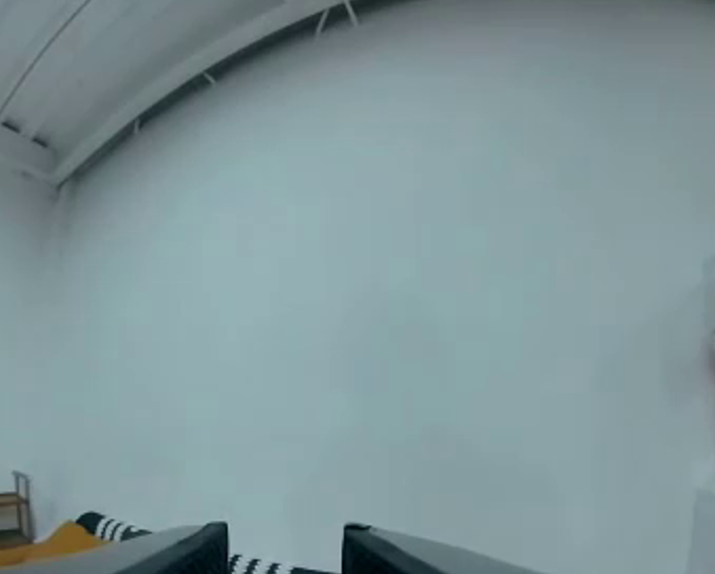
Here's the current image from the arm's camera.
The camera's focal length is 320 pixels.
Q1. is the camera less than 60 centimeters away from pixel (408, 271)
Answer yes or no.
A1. No.

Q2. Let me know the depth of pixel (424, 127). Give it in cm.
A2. In this image, the depth of pixel (424, 127) is roughly 97.6 centimeters.

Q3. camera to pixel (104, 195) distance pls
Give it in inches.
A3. From the lens, pixel (104, 195) is about 59.0 inches away.

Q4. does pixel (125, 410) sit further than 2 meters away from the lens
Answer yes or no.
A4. No.

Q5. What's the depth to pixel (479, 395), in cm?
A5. From the viewpoint of this photo, pixel (479, 395) is 68.0 centimeters away.

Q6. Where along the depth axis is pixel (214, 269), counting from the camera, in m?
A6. The z-distance from the camera to pixel (214, 269) is 1.027 meters.

